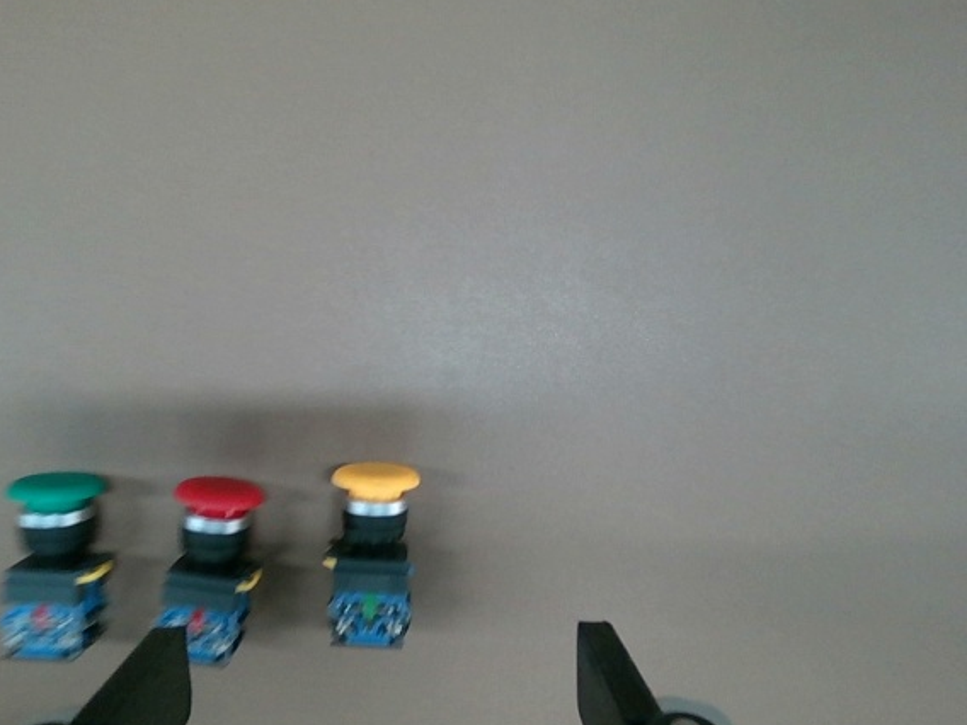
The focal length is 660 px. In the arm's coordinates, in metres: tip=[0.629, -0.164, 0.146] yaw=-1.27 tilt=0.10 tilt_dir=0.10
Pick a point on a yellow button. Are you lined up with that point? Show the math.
Yellow button: pixel (371, 557)
Where the gripper would land: (393, 524)
Error right in the picture ≈ -0.010 m
Error up in the picture ≈ -0.015 m
Picture right, in the arm's axes = (cos(yaw), sin(yaw)) = (cos(-1.27), sin(-1.27)) = (0.296, -0.955)
Picture up, in the arm's axes = (-sin(yaw), cos(yaw)) = (0.955, 0.296)
Move = error right × picture right + error up × picture up = -0.010 × (0.296, -0.955) + (-0.015) × (0.955, 0.296) = (-0.017, 0.005) m
Goal = tip + move = (0.629, -0.164) + (-0.017, 0.005) = (0.612, -0.159) m
Length of the move = √((-0.017)² + 0.005²) = 0.018 m
Lined up (within 0.02 m)? 0.018 < 0.02, so yes
